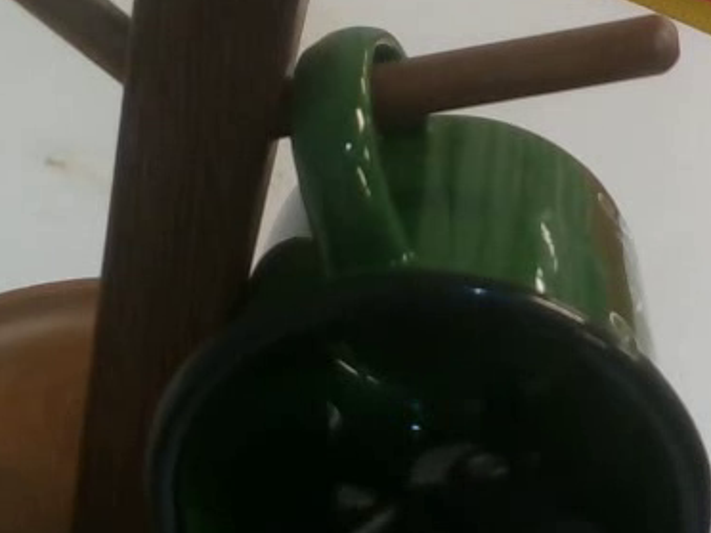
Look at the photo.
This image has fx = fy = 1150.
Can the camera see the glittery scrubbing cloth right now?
no

